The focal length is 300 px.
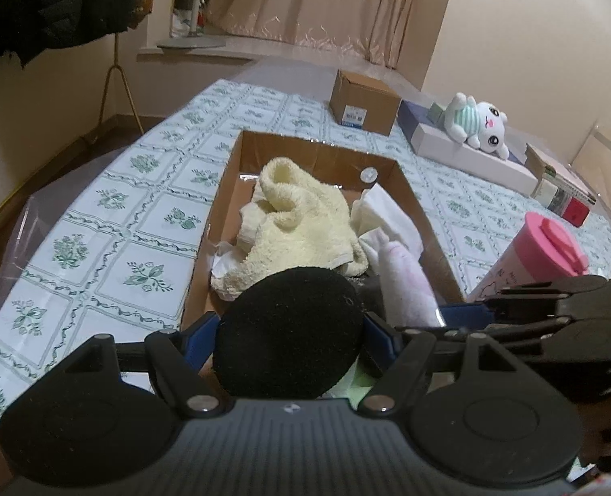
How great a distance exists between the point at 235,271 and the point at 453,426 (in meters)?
0.188

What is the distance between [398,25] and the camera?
154.2 cm

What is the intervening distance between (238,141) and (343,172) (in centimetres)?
14.9

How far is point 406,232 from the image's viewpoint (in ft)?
0.936

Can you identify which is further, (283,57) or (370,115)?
(283,57)

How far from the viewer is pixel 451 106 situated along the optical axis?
0.565 meters

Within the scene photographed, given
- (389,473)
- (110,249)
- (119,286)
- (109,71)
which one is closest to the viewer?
(389,473)

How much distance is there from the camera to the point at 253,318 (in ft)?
0.446

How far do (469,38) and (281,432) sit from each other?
1.657m

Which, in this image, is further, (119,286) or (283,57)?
(283,57)

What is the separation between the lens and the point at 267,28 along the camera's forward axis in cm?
169.9

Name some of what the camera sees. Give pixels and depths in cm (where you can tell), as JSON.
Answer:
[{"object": "round black puff", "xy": [287, 331], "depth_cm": 13.6}, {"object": "tissue pack", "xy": [404, 279], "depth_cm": 18.3}, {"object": "plush toy", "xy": [476, 124], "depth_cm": 55.4}, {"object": "cream towel", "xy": [299, 227], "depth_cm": 26.3}, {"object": "floral tablecloth", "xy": [98, 239], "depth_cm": 25.8}, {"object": "open cardboard box", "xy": [227, 191]}]

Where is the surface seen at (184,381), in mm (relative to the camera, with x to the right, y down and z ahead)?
(-30, 34, 67)

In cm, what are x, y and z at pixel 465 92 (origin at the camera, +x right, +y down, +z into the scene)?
(83.2, -78.8, 123.5)

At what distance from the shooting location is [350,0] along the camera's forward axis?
1519 mm

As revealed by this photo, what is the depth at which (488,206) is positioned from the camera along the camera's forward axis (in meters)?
0.516

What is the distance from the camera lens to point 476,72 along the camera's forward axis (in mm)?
1150

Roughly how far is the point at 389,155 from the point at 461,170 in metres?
0.200
